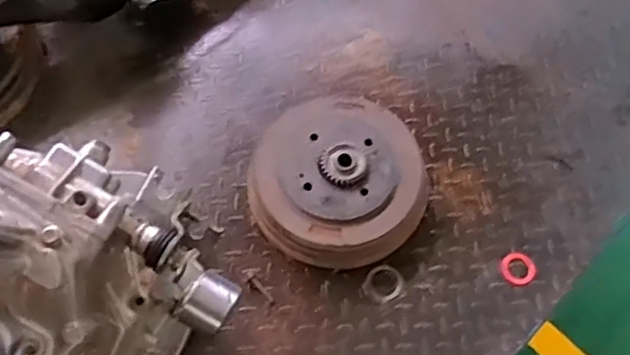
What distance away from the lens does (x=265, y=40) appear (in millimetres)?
1112

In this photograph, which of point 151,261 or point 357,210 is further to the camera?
point 357,210

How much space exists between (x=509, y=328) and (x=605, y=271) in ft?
3.15

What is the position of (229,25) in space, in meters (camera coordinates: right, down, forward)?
(-0.151, -0.270, 1.130)

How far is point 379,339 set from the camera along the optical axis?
843 millimetres

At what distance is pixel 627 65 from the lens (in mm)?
1050

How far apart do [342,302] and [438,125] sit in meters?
0.34

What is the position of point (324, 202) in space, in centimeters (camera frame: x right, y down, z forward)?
(1.4, 3.5, 88.6)

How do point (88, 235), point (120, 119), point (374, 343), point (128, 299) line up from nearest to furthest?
point (88, 235), point (128, 299), point (374, 343), point (120, 119)

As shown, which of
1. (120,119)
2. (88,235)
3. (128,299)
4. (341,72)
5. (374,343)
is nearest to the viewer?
(88,235)

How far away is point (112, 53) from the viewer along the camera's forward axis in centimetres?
111.5

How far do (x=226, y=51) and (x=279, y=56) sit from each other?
0.09 meters

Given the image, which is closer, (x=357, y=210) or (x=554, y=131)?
(x=357, y=210)

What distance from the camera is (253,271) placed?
2.958 feet

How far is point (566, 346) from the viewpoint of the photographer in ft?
4.81

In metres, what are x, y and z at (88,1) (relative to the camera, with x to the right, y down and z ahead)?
(-0.334, -0.260, 0.943)

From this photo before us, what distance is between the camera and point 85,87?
3.590 ft

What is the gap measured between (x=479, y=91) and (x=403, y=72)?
130 mm

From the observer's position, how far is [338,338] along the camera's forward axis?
868 millimetres

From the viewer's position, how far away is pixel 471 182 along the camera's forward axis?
3.143ft

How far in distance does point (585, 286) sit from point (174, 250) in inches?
56.37

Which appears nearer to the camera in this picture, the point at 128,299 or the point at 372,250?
the point at 128,299

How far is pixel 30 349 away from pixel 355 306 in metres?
0.48
